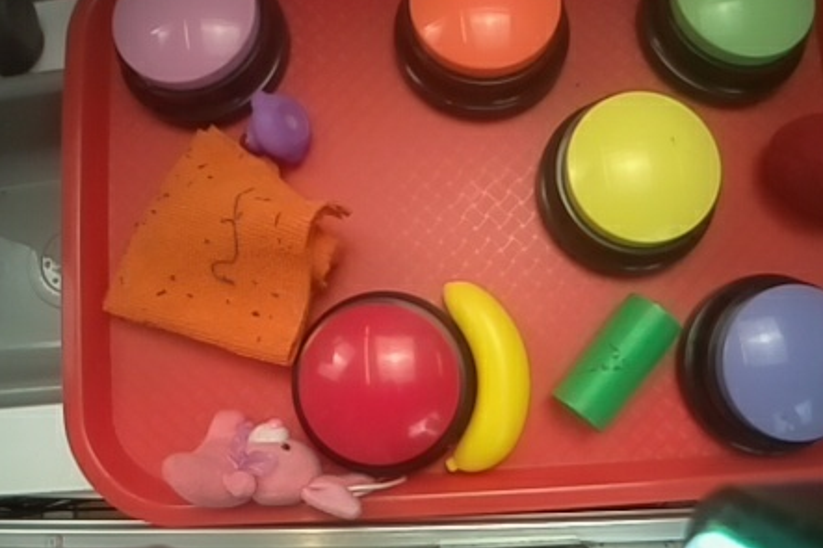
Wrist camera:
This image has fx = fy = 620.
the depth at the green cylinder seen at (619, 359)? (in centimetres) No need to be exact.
27 cm or so.
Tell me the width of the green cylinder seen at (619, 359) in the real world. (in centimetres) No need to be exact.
I'd estimate 3 cm.
